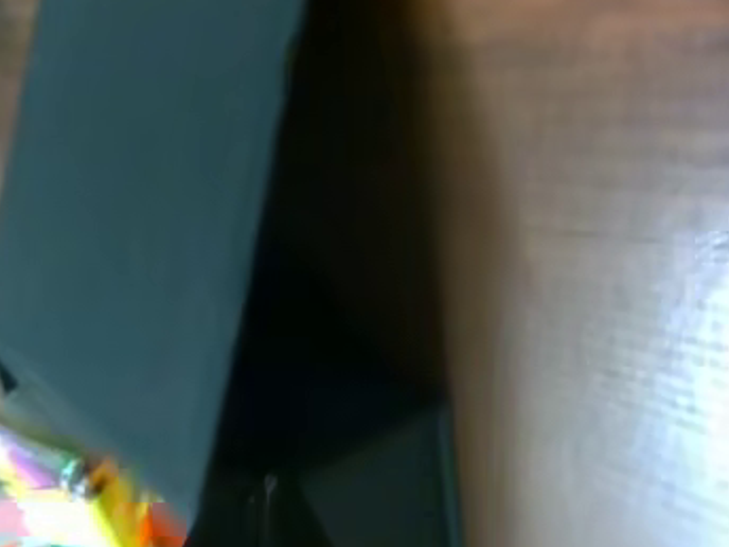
* **depth reading for point (717,359):** 5 in
* **depth reading for point (433,257):** 7 in
* **depth reading for point (698,461):** 6 in
* **depth reading for point (359,234):** 8 in
* **depth reading for point (333,285):** 9 in
* **depth reading for point (24,51):** 14 in
* **point (20,531) camera range:** 42 in
* **point (717,359) → point (24,51) length:** 14 in
